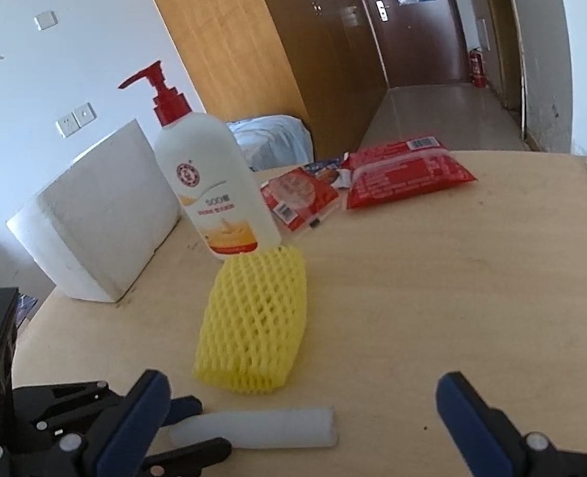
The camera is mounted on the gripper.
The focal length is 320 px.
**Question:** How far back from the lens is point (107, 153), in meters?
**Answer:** 0.329 meters

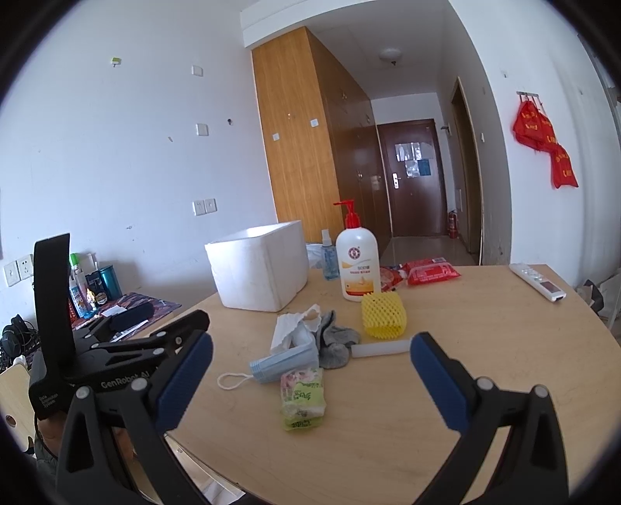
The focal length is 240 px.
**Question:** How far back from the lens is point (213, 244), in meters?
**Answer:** 0.490 meters

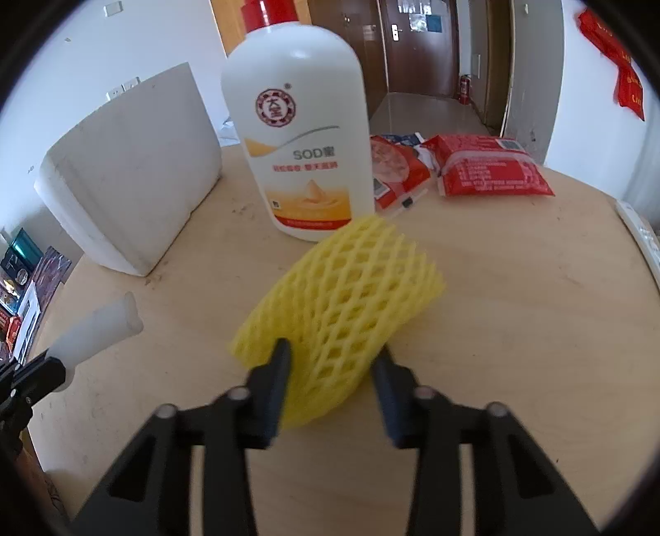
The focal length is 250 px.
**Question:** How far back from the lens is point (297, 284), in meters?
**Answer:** 0.113 meters

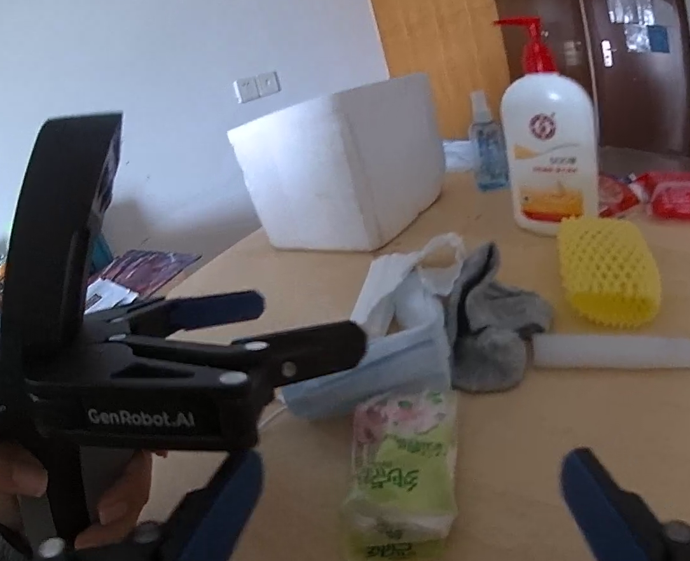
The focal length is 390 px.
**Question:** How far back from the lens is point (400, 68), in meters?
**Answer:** 1.656 meters

